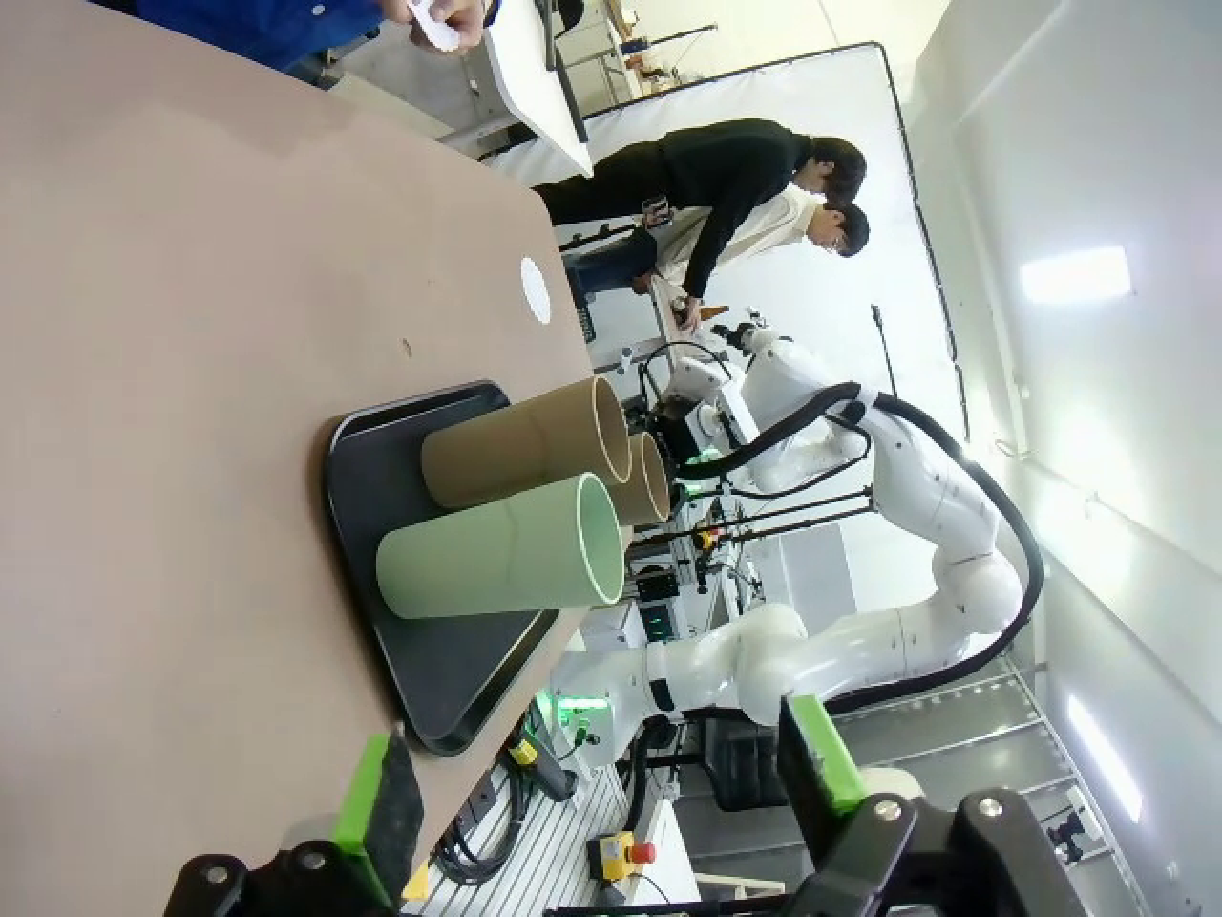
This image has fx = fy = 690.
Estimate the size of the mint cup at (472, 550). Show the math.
Physical span ~ 16.6 cm
Edges: (377, 559), (620, 537)
Span in pixels = sqrt((620 - 377)**2 + (559 - 537)**2) = 244 px
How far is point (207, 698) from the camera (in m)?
0.29
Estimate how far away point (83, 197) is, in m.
0.26
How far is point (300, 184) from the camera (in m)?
0.46
